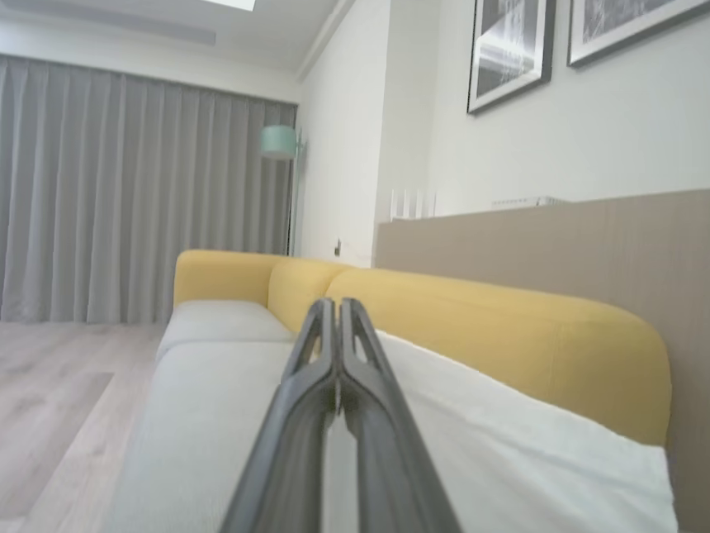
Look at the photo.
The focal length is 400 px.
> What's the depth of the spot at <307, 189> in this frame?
330.2 centimetres
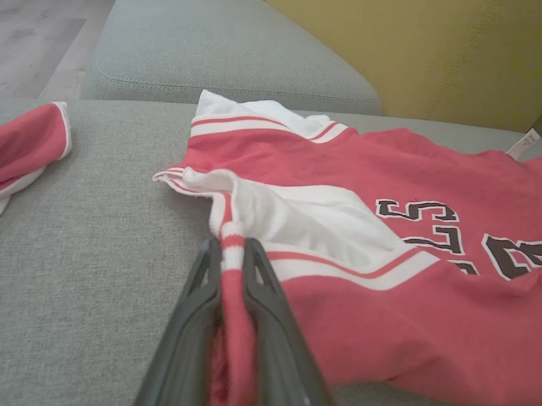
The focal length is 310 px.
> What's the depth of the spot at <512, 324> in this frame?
17.6 centimetres
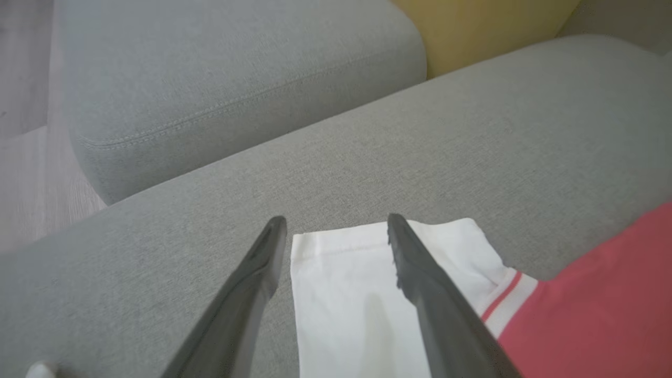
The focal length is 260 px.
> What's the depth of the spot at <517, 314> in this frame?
15.4 centimetres
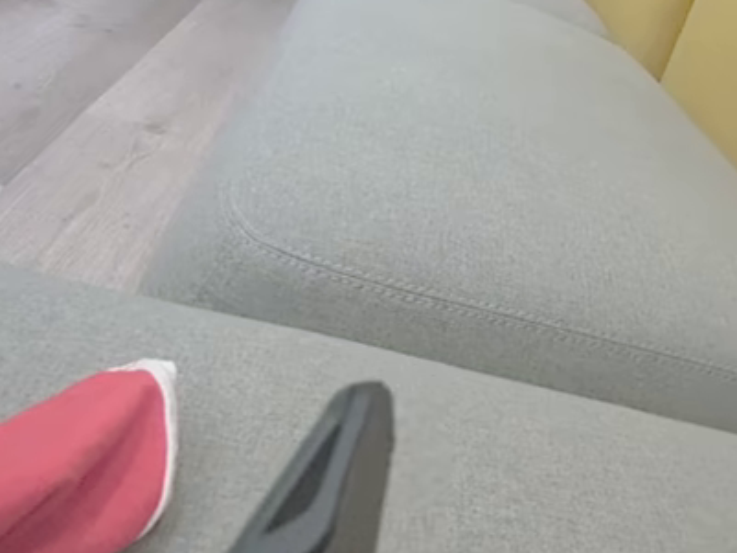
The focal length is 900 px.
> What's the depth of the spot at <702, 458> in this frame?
38.4 centimetres
